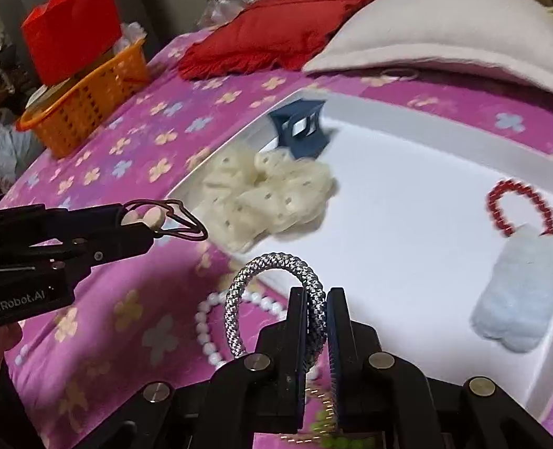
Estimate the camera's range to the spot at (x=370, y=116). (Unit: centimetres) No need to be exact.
The depth is 32 centimetres.
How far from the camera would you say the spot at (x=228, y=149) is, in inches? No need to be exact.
Looks like 12 inches.
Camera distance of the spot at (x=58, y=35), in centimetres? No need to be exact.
The spot at (x=58, y=35) sits about 42 centimetres away.
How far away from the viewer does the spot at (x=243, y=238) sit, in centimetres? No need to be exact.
Close to 27 centimetres.
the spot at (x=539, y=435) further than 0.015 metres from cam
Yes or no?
yes
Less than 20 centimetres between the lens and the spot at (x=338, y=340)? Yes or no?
yes
